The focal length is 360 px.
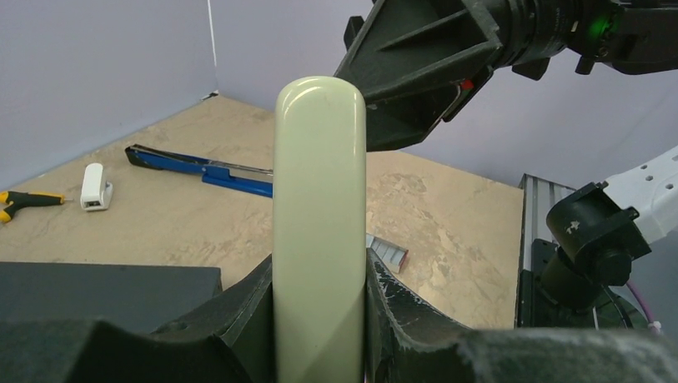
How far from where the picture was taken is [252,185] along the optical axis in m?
0.570

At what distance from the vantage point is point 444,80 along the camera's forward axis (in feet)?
0.560

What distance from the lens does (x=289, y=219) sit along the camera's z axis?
0.104 metres

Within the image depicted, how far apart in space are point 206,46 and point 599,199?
31.63 inches

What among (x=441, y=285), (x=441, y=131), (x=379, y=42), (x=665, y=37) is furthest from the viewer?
(x=441, y=131)

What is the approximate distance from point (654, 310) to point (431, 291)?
0.292 metres

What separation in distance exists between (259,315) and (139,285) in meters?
0.325

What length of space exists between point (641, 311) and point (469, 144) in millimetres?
375

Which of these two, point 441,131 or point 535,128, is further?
point 441,131

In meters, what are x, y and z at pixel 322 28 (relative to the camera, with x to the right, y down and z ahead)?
(-0.032, -0.318, 0.702)

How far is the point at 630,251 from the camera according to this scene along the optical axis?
35.2 cm

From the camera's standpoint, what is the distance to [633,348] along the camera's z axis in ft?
0.104

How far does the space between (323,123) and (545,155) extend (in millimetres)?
672

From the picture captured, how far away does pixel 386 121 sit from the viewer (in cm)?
21.9

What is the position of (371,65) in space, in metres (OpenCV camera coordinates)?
(0.015, -0.058, 0.165)

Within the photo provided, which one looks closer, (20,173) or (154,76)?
(20,173)

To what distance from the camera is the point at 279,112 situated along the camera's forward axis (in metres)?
0.108

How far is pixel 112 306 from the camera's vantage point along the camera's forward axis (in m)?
0.337

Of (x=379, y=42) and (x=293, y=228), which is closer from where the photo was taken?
(x=293, y=228)

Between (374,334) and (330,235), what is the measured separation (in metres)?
0.029

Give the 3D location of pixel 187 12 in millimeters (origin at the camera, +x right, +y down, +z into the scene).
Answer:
(-313, -369, 743)

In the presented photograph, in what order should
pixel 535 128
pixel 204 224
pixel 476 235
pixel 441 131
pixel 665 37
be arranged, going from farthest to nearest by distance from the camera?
pixel 441 131 > pixel 535 128 > pixel 476 235 > pixel 204 224 > pixel 665 37

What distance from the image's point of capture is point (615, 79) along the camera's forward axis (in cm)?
55.1
